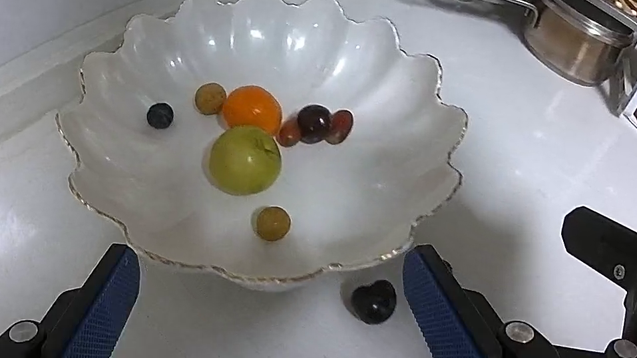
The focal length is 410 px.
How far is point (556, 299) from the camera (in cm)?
24.1
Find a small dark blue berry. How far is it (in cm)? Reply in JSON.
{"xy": [159, 117], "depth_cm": 32.4}
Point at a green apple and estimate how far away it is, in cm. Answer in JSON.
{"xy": [243, 159], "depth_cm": 26.5}
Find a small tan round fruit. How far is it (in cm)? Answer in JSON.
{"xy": [273, 222], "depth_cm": 25.8}
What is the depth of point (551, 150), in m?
0.345
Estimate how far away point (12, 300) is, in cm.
23.1
